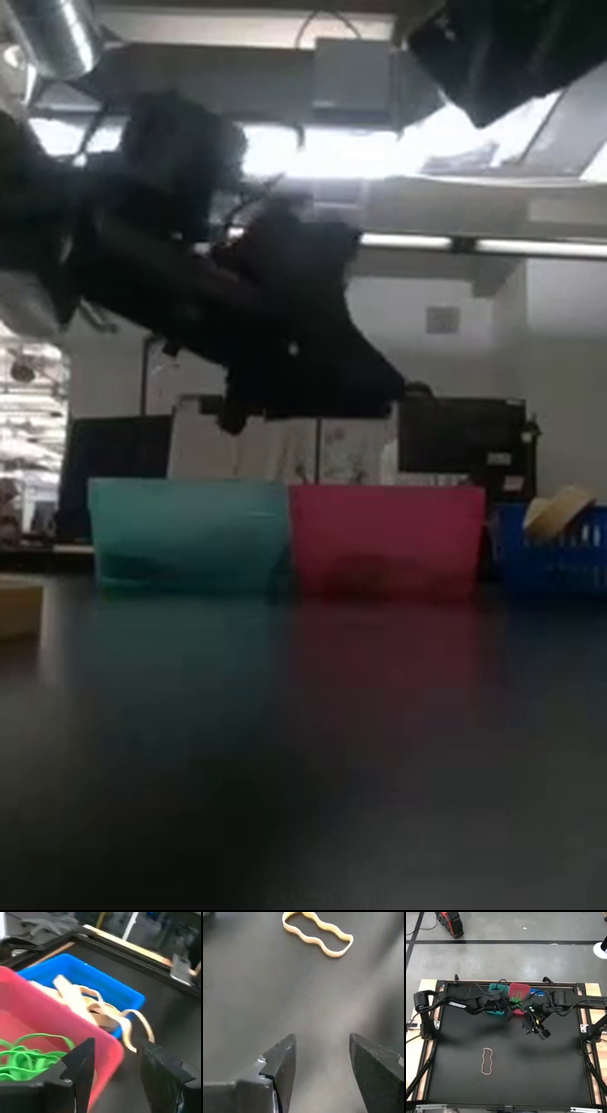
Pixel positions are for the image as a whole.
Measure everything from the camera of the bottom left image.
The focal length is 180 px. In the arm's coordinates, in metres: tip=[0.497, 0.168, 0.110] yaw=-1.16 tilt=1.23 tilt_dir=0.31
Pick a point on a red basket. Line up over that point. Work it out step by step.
Red basket: pixel (4, 1018)
Spot straight below the gripper: (94, 1089)
Offset right in the image ≈ -0.115 m
Offset up in the image ≈ 0.109 m
Image right, in the arm's axes = (cos(yaw), sin(yaw)) = (cos(-1.16), sin(-1.16)) = (0.399, -0.917)
Image up, in the arm's axes = (-sin(yaw), cos(yaw)) = (0.917, 0.399)
Move = offset right × image right + offset up × image up = -0.115 × (0.399, -0.917) + 0.109 × (0.917, 0.399) = (0.054, 0.149) m
New position = tip + move = (0.497, 0.168) + (0.054, 0.149) = (0.551, 0.317) m
Length of the move = √(0.054² + 0.149²) = 0.158 m
Lined up to begin with (within 0.02 m)? 0.158 ≥ 0.02, so no
